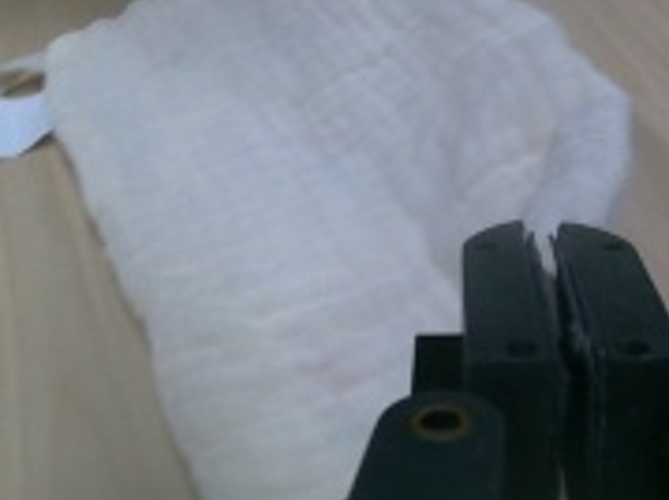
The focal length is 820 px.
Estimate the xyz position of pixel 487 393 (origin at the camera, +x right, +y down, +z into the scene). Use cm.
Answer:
(1.4, 1.3, 7.3)

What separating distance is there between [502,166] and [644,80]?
0.079 metres

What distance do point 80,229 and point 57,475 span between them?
79 millimetres

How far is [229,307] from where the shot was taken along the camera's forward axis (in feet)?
0.712

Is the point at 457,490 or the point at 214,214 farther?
the point at 214,214

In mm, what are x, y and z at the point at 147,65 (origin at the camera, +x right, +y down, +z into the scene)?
(-61, -63, 288)

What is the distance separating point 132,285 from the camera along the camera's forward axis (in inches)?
9.19

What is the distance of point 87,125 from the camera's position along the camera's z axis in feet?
0.905

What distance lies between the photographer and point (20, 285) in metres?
0.247

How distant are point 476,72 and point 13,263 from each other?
14.5cm

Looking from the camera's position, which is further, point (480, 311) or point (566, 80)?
point (566, 80)

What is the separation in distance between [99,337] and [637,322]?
18.0 centimetres

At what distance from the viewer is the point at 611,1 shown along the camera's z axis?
279 millimetres

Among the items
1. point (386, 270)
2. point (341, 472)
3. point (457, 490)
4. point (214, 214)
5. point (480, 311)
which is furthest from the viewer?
point (214, 214)

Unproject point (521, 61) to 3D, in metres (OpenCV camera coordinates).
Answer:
(0.053, -0.053, 0.222)

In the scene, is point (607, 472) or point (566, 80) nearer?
point (607, 472)

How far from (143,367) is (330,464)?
62 millimetres

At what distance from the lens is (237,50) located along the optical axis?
28.1 centimetres

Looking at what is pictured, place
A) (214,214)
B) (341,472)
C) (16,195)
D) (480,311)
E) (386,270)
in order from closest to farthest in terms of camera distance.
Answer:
(480,311) < (341,472) < (386,270) < (214,214) < (16,195)

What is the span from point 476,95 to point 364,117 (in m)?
0.037

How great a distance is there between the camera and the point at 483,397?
73 mm

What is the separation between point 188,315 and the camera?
219mm

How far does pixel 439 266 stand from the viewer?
7.93 inches
